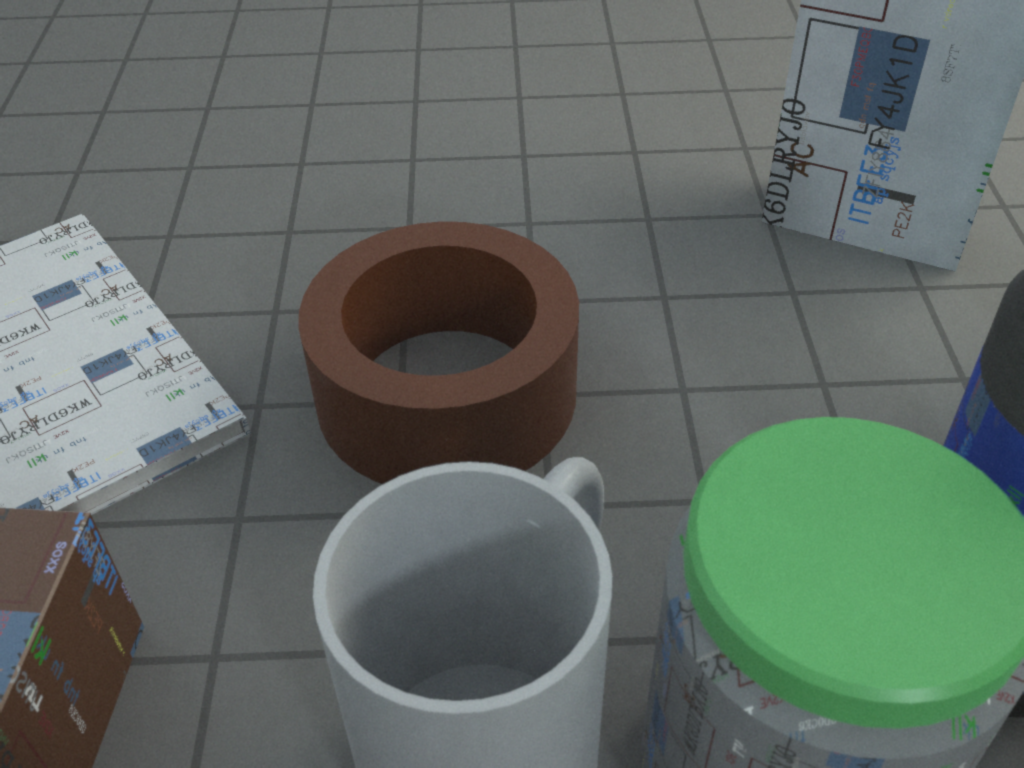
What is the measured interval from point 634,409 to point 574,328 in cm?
5.5

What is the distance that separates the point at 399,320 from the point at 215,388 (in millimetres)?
82

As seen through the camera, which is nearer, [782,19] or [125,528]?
[125,528]

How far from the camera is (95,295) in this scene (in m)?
0.489

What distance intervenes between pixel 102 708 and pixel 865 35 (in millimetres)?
386

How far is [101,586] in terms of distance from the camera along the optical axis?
1.127ft

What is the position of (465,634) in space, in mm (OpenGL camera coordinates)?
(-15, -80, -349)

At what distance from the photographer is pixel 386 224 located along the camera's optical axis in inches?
21.24

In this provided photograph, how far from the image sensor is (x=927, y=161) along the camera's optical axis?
0.475 m

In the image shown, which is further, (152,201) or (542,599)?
(152,201)

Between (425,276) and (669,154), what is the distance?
0.185 m

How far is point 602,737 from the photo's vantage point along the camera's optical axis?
348 millimetres

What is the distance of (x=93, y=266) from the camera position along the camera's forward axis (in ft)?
1.651

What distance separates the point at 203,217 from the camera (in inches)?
21.50

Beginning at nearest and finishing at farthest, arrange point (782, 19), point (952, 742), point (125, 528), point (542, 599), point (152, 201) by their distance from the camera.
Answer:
point (952, 742), point (542, 599), point (125, 528), point (152, 201), point (782, 19)

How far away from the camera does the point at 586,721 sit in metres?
0.279

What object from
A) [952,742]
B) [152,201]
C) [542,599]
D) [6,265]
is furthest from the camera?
[152,201]

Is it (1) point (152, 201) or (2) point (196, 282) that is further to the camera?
(1) point (152, 201)

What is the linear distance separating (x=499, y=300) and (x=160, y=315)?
0.150m

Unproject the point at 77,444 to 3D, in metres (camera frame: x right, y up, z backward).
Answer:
(-0.170, -0.024, -0.426)

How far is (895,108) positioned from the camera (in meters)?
0.466

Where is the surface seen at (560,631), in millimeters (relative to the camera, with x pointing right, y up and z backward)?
(15, -74, -326)

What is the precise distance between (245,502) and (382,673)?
0.371 ft
